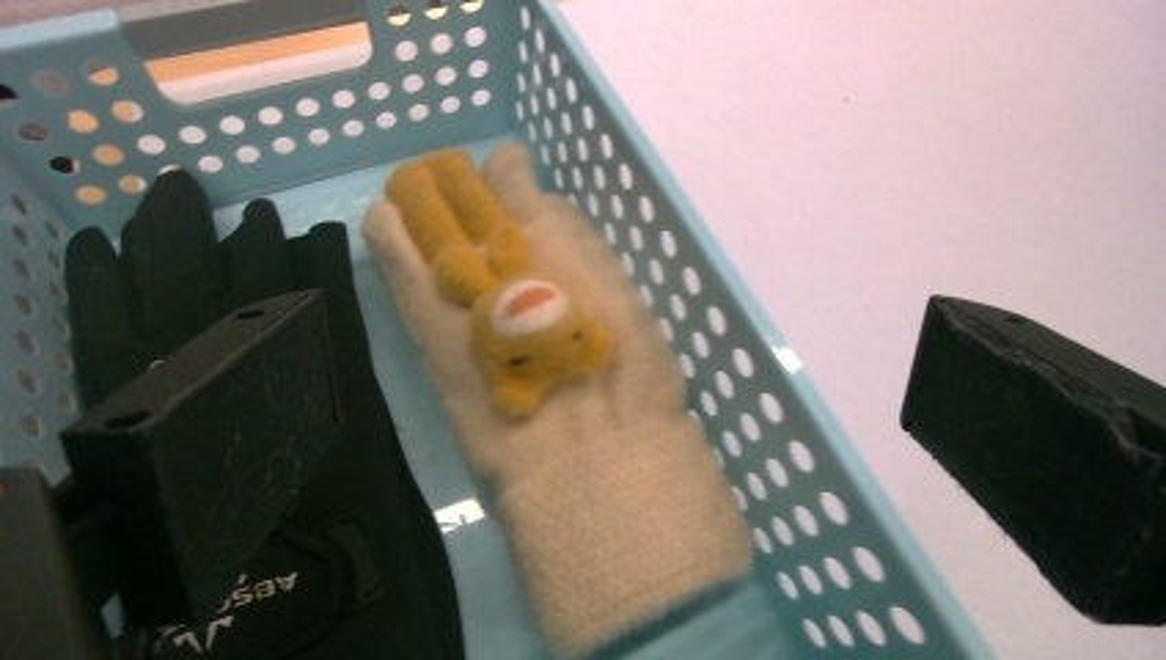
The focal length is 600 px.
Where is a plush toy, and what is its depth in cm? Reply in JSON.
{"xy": [540, 342], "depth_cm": 17.4}
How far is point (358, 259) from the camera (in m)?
0.25
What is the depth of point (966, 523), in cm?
22.8
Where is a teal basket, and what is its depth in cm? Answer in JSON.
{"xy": [474, 75], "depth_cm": 26.9}
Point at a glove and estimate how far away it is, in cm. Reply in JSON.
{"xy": [600, 474], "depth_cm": 17.4}
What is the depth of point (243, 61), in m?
0.29
